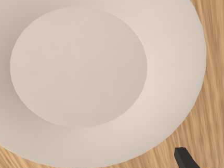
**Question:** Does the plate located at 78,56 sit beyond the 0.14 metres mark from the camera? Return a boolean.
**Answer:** true

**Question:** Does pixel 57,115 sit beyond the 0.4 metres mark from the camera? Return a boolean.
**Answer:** false

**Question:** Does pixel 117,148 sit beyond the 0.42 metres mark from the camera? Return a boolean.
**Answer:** false

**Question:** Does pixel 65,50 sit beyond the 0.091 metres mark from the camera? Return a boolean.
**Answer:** true

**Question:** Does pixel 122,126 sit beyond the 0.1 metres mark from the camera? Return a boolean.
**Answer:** true

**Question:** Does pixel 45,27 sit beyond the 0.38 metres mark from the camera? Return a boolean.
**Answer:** false

